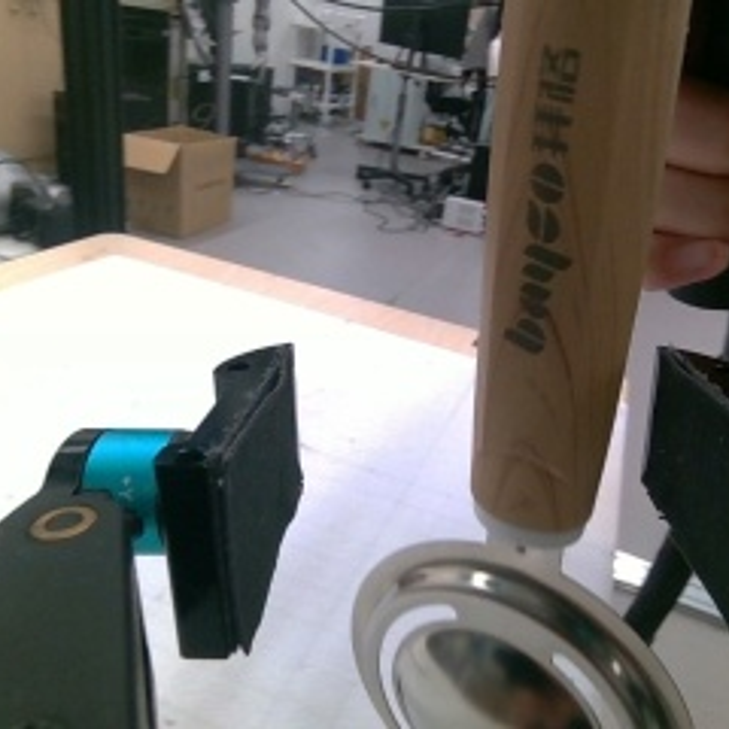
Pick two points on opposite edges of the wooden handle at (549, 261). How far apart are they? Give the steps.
True span ≈ 2.0 cm
Opposite edges: (488, 253), (638, 274)
Span in the image = √((638 - 488)² + (274 - 253)²) = 151 px
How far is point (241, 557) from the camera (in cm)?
7.9
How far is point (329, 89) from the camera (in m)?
4.952
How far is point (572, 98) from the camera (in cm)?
7.8
